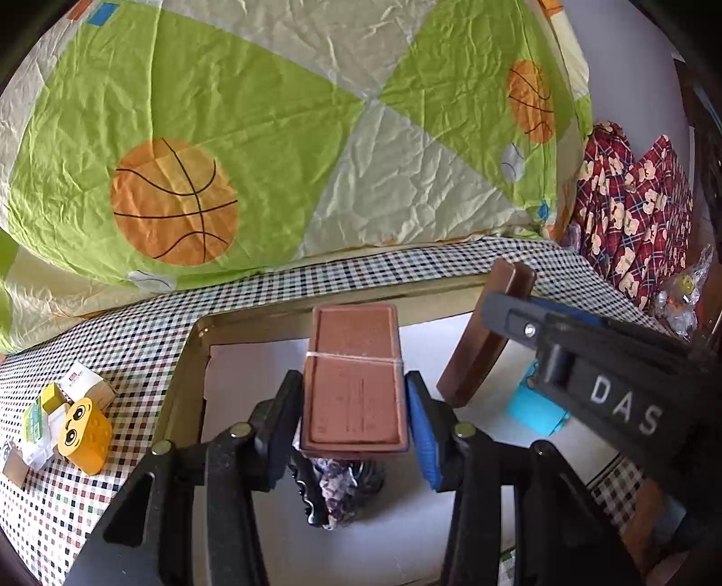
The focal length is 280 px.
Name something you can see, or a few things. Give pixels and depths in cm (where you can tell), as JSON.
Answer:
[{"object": "comb", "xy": [485, 342], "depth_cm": 13.2}, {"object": "basketball-print sheet", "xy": [224, 135], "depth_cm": 22.3}, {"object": "gold-rimmed tray", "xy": [179, 383], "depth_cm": 15.0}, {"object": "cyan toy", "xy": [534, 407], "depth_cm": 13.6}, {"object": "flat reddish-brown box", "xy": [354, 377], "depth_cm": 11.0}, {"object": "white box", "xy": [85, 383]}]

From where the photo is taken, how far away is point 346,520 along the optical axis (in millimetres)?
103

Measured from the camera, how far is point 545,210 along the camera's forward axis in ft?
1.305

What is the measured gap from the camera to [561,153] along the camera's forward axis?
38.8 centimetres

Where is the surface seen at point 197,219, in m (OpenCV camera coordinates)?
(-0.170, -0.097, 0.258)

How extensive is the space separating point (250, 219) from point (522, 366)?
12.06 inches

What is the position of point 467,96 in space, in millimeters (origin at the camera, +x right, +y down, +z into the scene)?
(157, -290, 271)

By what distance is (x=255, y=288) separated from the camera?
331 millimetres

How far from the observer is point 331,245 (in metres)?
0.342

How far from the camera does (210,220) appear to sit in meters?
0.265

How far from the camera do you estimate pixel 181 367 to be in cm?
15.6

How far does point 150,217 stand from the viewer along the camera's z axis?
9.19 inches

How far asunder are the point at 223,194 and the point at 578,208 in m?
0.703

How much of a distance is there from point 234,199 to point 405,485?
30.0 cm

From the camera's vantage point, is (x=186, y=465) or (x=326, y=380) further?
(x=326, y=380)

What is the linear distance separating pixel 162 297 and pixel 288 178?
24.3 centimetres

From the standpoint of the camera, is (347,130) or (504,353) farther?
(347,130)

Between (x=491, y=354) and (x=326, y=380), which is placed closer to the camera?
(x=326, y=380)
